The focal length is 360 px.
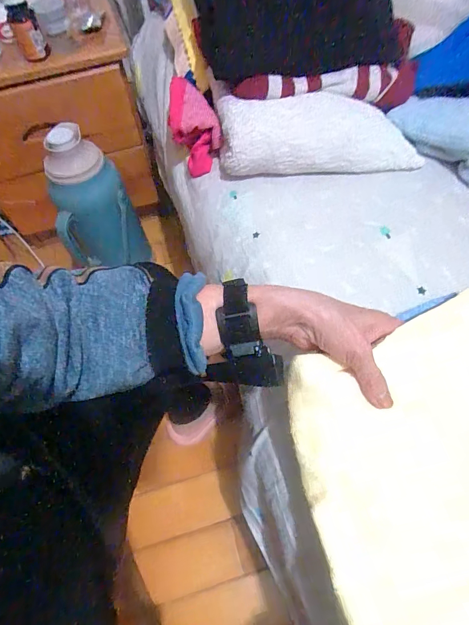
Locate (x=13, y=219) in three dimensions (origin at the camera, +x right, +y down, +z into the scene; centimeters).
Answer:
(-54.6, -23.0, 90.2)

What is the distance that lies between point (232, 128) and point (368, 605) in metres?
0.559

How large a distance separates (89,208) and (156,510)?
608 mm

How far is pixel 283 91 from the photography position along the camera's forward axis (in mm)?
553

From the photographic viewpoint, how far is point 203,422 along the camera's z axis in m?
0.745

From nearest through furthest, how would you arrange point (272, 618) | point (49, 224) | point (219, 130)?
point (219, 130) < point (272, 618) < point (49, 224)

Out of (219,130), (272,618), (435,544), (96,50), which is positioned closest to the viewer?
(435,544)

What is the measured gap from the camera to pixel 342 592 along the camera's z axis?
0.961 ft

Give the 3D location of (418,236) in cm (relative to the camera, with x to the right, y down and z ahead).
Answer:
(25.2, -10.4, 49.9)

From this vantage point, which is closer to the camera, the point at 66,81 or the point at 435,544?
the point at 435,544

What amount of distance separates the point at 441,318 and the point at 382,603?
0.244m

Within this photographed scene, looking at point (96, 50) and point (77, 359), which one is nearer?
point (77, 359)

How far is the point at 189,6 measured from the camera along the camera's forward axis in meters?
0.720

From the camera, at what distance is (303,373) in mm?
335

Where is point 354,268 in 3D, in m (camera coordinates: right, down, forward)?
(0.155, -0.057, 0.471)

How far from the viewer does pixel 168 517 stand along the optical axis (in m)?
0.690

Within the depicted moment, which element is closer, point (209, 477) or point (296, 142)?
point (296, 142)

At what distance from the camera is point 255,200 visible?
547mm

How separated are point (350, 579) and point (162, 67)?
933mm

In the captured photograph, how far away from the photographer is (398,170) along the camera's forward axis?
1.843 feet

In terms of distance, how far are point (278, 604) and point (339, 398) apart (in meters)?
0.503

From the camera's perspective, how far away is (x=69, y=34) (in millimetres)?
695

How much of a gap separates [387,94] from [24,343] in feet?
2.093
